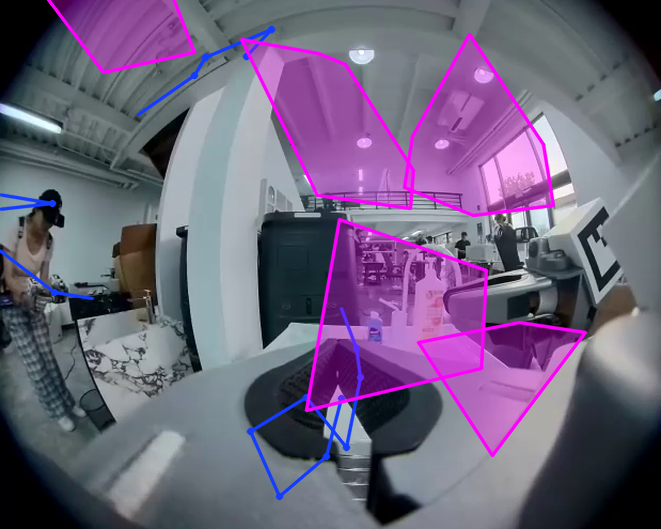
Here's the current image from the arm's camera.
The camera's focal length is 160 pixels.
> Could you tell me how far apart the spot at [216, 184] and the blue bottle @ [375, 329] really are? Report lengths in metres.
0.83 m
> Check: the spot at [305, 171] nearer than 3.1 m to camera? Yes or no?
no
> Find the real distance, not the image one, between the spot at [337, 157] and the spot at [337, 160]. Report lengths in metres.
0.12 m
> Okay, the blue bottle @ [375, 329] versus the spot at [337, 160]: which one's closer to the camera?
the blue bottle @ [375, 329]
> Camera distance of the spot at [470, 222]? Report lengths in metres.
4.69 m
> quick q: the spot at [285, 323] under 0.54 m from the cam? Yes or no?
no
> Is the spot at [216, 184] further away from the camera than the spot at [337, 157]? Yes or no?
no
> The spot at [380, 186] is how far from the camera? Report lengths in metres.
5.64 m
